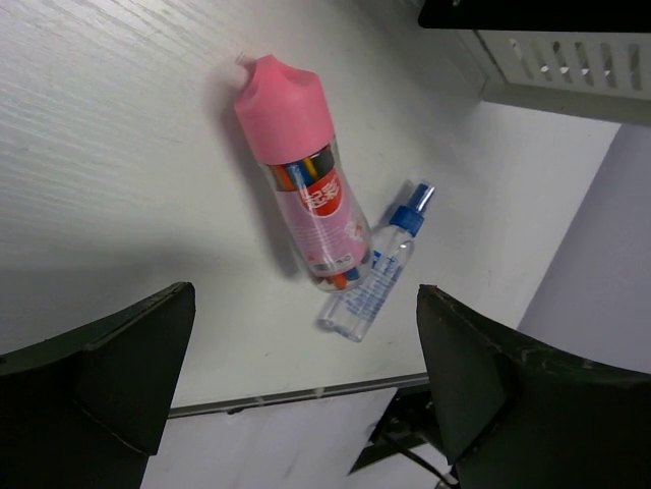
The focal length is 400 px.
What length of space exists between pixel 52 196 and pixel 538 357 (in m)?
0.178

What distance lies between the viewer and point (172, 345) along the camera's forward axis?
12.9 cm

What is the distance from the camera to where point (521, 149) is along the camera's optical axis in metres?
0.423

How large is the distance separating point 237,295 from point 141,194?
0.088 m

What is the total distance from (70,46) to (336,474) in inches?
17.59

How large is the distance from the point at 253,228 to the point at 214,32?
0.103 metres

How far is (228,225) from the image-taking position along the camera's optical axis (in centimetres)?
22.2

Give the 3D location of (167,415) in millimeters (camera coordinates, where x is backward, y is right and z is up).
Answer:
(-126, -48, -53)

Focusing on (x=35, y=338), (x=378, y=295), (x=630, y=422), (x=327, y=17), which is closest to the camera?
(x=630, y=422)

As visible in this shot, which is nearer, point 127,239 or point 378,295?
point 127,239

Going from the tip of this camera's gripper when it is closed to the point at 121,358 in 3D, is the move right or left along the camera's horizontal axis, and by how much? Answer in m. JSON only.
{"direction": "left", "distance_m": 0.042}

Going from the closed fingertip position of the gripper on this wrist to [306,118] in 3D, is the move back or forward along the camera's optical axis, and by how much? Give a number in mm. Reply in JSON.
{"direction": "forward", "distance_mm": 27}

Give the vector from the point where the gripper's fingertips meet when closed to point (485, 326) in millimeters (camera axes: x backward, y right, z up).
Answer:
(51, 47, -3)

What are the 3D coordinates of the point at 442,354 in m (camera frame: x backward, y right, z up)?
(-0.116, 0.037, -0.031)

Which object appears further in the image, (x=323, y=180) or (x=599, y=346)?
(x=599, y=346)

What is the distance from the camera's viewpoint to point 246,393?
0.948 feet

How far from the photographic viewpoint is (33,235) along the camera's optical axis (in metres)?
0.162

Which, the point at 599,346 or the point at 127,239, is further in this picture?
the point at 599,346

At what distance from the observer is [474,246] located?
441 millimetres

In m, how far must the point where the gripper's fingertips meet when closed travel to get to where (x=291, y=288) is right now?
0.127

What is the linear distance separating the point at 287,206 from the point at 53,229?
10.4 cm

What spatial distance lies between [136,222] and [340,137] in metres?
0.130

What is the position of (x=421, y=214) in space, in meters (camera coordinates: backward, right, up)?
(-0.302, 0.078, 0.026)

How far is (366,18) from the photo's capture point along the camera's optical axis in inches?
8.95

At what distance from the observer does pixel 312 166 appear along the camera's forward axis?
18.9 centimetres

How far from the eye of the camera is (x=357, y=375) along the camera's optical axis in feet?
1.264

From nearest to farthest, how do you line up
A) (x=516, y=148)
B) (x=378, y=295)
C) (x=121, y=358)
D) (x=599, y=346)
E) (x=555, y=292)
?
(x=121, y=358) → (x=378, y=295) → (x=516, y=148) → (x=599, y=346) → (x=555, y=292)
